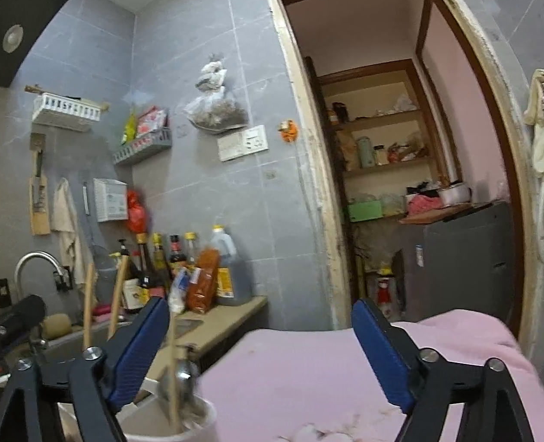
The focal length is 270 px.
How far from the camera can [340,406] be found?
25.4 cm

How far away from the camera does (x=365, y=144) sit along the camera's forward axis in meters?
1.942

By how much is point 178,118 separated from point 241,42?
0.386 meters

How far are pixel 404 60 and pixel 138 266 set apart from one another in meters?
2.306

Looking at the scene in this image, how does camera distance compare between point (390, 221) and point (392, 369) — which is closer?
point (392, 369)

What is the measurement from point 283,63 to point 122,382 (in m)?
0.947

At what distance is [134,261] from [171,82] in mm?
744

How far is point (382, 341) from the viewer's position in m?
0.081

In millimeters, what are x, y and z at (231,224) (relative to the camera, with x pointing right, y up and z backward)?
(-135, -12, -878)

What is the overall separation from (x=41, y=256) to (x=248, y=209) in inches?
24.95

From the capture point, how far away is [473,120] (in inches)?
42.24

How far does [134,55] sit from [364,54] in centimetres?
174.3

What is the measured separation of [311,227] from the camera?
795 millimetres

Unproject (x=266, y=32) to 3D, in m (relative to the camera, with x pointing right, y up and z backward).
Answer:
(-0.012, 0.704, -0.809)

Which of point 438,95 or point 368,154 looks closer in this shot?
point 438,95

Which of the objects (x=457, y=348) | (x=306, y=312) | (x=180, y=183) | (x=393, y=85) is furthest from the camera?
(x=393, y=85)

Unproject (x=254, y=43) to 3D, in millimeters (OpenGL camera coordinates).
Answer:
(-57, 657, -825)

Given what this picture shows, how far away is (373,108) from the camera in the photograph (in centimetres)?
193.8

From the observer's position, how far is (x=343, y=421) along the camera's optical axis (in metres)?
0.226

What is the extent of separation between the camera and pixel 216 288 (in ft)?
2.584

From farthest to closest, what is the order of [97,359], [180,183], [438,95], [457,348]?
[438,95]
[180,183]
[457,348]
[97,359]

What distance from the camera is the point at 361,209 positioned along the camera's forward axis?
1.866 m

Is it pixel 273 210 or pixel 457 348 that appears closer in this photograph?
pixel 457 348
